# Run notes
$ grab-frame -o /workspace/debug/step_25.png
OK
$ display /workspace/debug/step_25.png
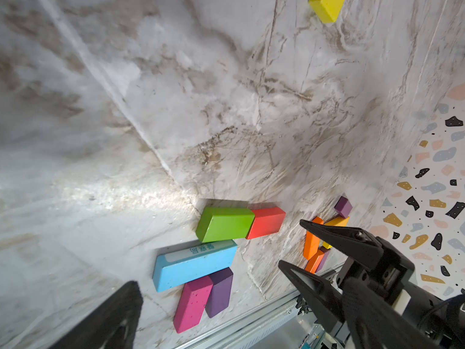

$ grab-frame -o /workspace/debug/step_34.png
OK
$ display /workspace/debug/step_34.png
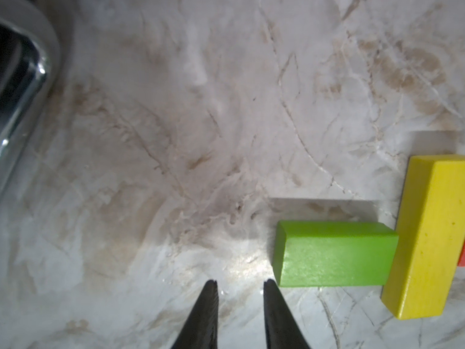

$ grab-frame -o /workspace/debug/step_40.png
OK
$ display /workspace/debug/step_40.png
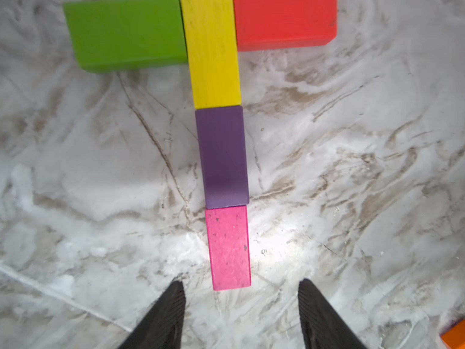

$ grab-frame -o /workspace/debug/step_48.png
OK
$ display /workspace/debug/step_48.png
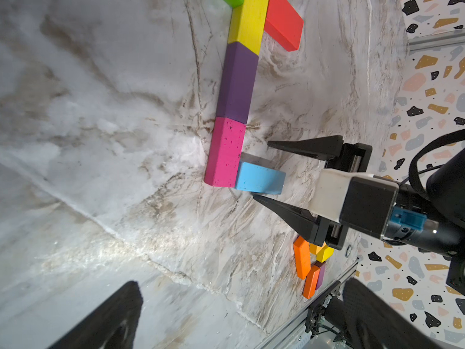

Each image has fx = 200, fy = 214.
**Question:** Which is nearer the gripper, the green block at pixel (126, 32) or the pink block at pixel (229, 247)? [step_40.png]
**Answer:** the pink block

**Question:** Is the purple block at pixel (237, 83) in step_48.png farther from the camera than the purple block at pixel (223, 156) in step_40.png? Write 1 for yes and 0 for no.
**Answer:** 1

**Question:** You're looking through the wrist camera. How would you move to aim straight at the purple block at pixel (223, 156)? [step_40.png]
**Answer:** left by 1 centimeter, up by 4 centimeters

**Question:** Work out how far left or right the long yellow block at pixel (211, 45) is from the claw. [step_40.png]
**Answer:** left by 2 centimeters

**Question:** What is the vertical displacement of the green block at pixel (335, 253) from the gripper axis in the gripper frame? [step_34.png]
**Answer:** up by 1 centimeter

